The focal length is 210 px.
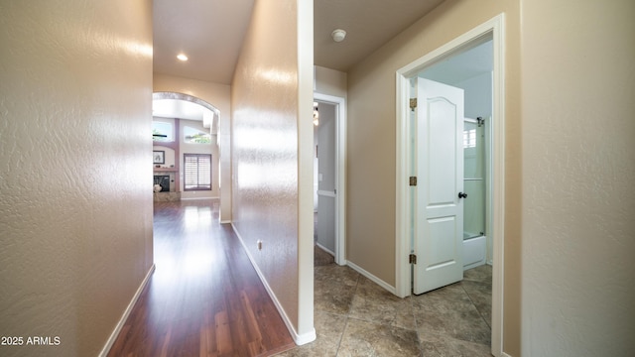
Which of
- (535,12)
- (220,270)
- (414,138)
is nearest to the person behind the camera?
(535,12)

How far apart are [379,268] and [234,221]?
10.3 feet

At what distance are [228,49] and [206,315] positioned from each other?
3468 mm

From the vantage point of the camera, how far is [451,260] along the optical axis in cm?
227

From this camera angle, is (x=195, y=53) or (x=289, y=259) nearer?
(x=289, y=259)

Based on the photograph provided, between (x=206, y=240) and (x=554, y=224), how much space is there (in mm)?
4093

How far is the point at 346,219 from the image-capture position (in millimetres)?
2828

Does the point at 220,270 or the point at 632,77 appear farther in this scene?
the point at 220,270

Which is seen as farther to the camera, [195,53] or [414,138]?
[195,53]

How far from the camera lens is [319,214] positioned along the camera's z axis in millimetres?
3445

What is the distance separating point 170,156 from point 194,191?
73.0 inches

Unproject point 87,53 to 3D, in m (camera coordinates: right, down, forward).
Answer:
(-1.25, -0.68, 1.15)

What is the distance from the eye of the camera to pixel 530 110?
3.99ft

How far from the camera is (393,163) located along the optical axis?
2.12 metres

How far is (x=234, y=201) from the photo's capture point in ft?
13.9

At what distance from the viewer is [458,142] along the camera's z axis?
7.52 feet

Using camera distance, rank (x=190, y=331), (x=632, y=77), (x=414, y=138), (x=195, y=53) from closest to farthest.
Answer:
1. (x=632, y=77)
2. (x=190, y=331)
3. (x=414, y=138)
4. (x=195, y=53)

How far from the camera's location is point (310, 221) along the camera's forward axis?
143 centimetres

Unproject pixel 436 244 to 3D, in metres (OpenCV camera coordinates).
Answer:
(1.21, 0.67, 2.15)

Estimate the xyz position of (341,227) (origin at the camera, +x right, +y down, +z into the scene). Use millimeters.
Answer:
(323, 652, 2807)

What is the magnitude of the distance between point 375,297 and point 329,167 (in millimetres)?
1770

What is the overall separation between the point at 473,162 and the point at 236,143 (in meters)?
3.76

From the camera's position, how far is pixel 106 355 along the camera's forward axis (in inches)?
50.5
